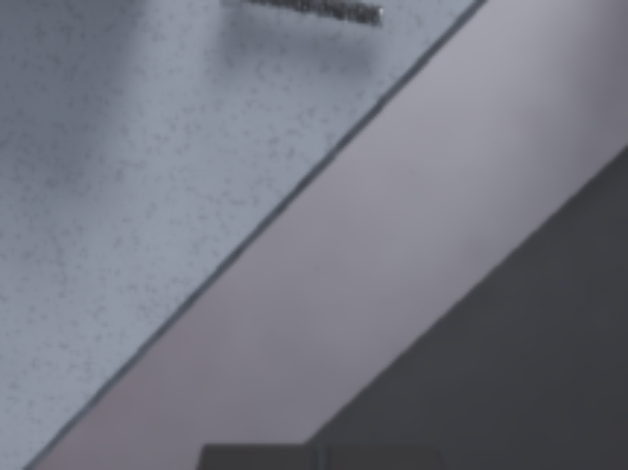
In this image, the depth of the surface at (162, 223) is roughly 25.2 cm.
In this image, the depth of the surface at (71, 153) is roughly 25.2 cm.
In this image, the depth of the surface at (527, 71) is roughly 113.7 cm.
